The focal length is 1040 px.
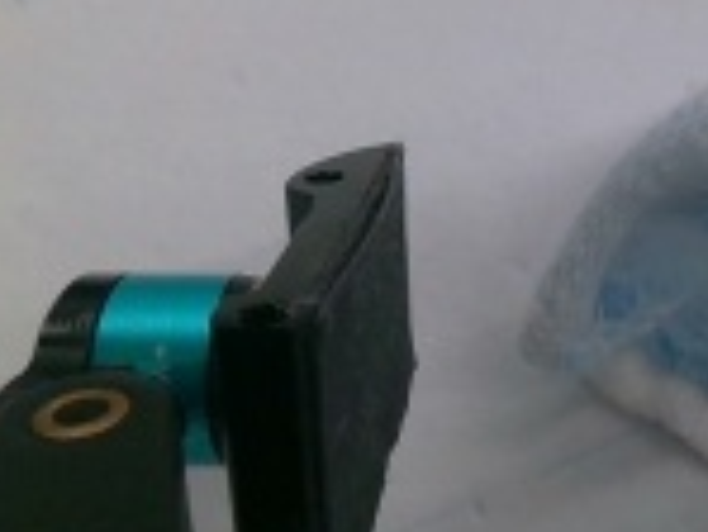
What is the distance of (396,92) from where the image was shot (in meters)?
0.145

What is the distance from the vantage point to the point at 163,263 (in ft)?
0.442

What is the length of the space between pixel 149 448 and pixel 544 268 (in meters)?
0.074

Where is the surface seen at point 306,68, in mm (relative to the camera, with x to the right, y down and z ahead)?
(-6, -28, 147)

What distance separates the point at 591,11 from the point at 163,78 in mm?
62

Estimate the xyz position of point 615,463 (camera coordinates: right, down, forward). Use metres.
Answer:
(0.031, 0.023, 0.120)

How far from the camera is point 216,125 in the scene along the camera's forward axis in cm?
14.4

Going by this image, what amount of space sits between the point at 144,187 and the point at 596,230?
5.8 cm

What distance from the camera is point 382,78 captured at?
14.6 centimetres

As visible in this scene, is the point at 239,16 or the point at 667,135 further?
the point at 239,16

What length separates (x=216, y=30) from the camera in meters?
0.151

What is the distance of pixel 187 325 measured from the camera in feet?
0.266

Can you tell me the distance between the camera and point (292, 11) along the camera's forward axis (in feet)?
0.498

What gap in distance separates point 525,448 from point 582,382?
11mm

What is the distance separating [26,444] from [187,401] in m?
0.013

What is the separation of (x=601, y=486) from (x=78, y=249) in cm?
7.0

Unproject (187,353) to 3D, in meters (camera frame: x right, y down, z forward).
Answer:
(-0.012, 0.006, 0.080)

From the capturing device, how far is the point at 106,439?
0.229 feet

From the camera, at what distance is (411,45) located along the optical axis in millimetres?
148
